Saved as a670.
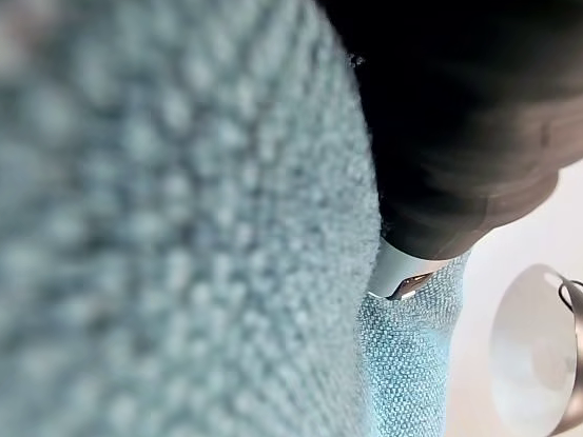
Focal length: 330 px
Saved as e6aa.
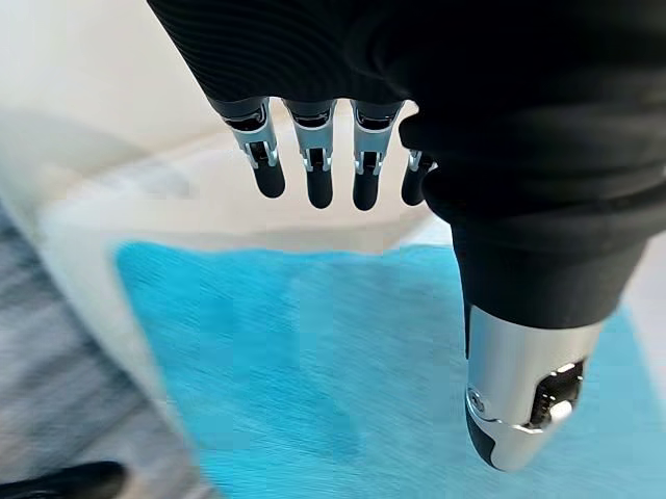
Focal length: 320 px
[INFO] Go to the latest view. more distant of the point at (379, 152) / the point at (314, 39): point at (379, 152)
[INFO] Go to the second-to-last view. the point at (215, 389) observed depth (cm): 6.1
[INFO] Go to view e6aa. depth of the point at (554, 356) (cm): 6.3
